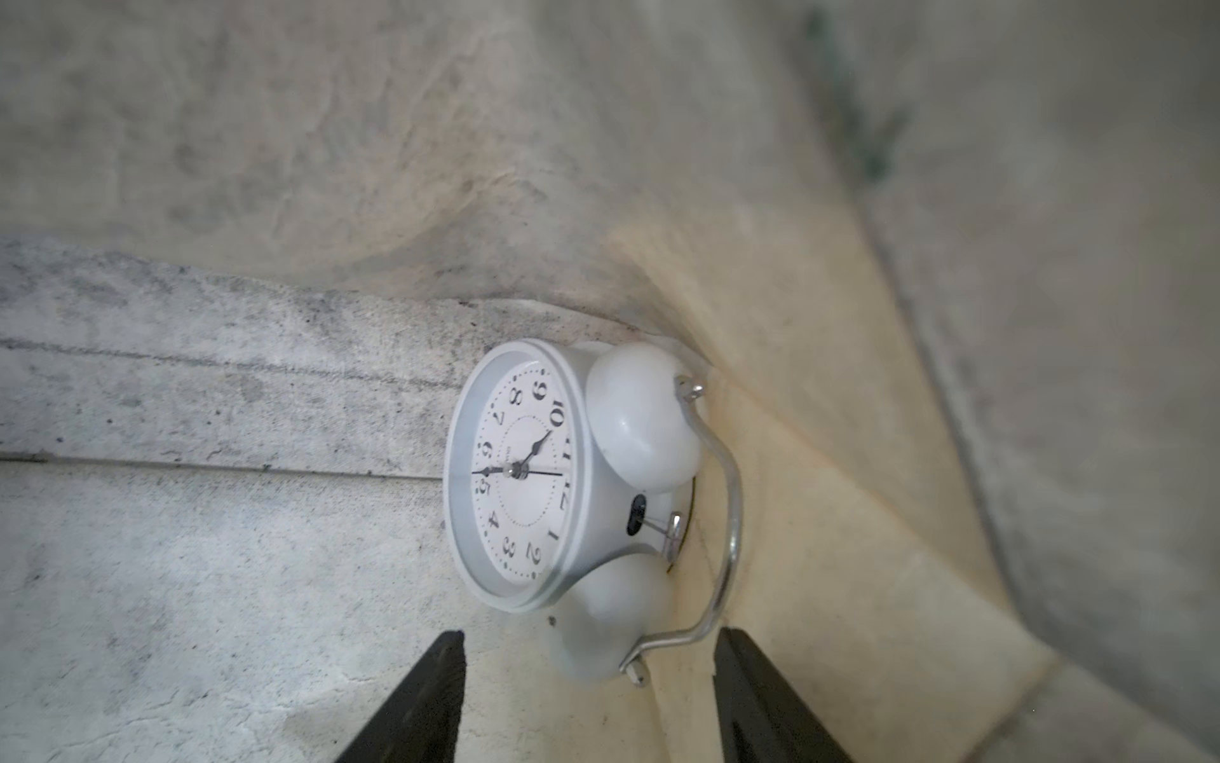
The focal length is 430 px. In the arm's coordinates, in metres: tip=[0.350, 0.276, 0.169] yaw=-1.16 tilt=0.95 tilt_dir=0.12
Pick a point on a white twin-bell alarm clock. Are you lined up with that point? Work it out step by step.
White twin-bell alarm clock: at (578, 430)
Where the gripper would land if lowered vertically: (486, 625)
Error right in the picture: about 0.003 m
Error up in the picture: about 0.057 m
Picture right, in the arm's axes = (cos(yaw), sin(yaw)) = (cos(-1.16), sin(-1.16)) = (0.399, -0.917)
Picture up, in the arm's axes = (-sin(yaw), cos(yaw)) = (0.917, 0.399)
Move = error right * picture right + error up * picture up = 0.003 * (0.399, -0.917) + 0.057 * (0.917, 0.399) = (0.053, 0.020) m
New position = tip + move = (0.350, 0.276) + (0.053, 0.020) = (0.403, 0.296) m
Length of the move = sqrt(0.053^2 + 0.020^2) = 0.057 m
Lined up (within 0.02 m)? 0.057 >= 0.02, so no
